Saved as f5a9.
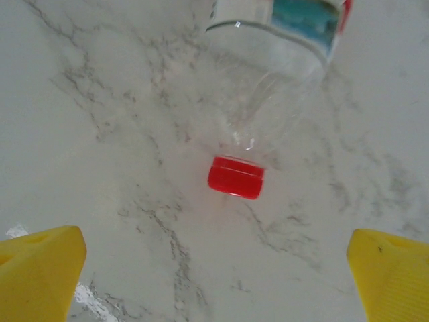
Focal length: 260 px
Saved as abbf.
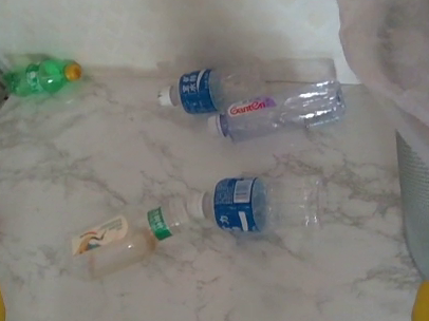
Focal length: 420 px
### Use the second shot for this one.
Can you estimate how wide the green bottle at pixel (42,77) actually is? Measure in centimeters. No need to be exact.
The green bottle at pixel (42,77): about 6cm.

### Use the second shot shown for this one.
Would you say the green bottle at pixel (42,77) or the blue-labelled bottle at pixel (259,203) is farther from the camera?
The green bottle is more distant.

